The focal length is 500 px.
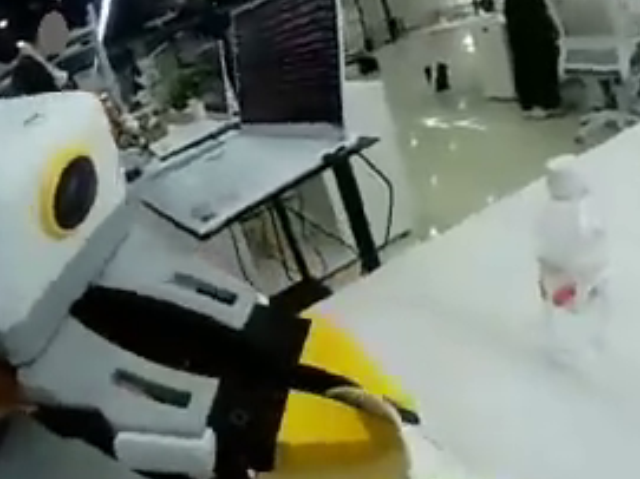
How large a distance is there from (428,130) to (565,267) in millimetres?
3724

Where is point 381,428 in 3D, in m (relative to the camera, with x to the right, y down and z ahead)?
(0.018, 0.059, 0.148)

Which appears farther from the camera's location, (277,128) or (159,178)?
(159,178)

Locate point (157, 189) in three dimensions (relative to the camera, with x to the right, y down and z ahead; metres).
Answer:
(-0.285, -0.087, 0.832)

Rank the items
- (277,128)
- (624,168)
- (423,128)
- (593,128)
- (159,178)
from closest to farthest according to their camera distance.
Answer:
(624,168) → (277,128) → (159,178) → (593,128) → (423,128)

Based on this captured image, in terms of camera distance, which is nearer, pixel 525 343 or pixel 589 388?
pixel 589 388

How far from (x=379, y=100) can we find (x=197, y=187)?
1.531 metres

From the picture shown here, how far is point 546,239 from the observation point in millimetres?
351

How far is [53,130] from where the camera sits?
12.4 cm

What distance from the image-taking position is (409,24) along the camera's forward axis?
530.9cm

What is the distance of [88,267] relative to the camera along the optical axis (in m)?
0.157

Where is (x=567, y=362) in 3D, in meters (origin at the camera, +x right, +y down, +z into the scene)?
(0.213, 0.107, 0.384)

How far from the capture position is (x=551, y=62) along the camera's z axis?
313.3 cm

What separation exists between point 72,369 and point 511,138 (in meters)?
3.469

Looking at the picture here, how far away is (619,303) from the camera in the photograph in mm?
423

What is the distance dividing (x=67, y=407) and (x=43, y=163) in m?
0.070

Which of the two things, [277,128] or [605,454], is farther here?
[277,128]

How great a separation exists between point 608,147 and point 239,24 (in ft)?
2.335

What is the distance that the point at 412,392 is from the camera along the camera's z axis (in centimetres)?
42.1

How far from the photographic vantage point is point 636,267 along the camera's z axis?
460mm

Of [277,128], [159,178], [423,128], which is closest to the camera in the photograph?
[277,128]

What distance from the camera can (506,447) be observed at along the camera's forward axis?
1.090ft

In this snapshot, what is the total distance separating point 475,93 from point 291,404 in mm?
4972
